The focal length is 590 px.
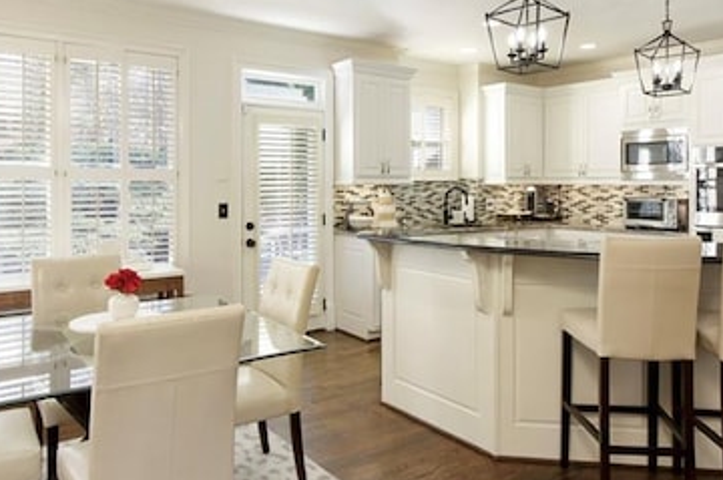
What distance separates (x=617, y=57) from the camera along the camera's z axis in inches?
243

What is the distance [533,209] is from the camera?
6.85 metres

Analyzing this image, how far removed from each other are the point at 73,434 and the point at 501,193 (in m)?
5.13

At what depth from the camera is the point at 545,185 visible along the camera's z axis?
6.91m

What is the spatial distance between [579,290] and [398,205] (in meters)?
3.37

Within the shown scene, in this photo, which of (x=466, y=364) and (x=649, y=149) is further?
(x=649, y=149)

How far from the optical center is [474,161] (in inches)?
256

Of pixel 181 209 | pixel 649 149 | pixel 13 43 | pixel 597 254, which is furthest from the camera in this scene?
pixel 649 149

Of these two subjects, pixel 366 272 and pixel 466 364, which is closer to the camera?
pixel 466 364

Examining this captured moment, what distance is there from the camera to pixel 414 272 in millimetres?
3483

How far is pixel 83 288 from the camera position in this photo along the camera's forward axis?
310cm

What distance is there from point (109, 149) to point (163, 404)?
316cm

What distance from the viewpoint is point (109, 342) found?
1.60 m

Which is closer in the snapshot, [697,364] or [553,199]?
[697,364]

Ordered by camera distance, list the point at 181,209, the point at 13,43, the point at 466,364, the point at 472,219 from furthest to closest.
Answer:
the point at 472,219 → the point at 181,209 → the point at 13,43 → the point at 466,364

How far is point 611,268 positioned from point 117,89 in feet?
12.1

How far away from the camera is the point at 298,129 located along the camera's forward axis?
17.5 ft

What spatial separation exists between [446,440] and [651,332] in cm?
133

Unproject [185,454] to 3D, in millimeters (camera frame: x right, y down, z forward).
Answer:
(-532, 646, 1821)

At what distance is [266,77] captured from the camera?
5174 millimetres

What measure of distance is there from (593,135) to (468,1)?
2585 millimetres

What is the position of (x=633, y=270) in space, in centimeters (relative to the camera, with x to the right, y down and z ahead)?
(110, 12, 239)

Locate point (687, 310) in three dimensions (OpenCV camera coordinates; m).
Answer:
(1.32, 0.28, 2.40)
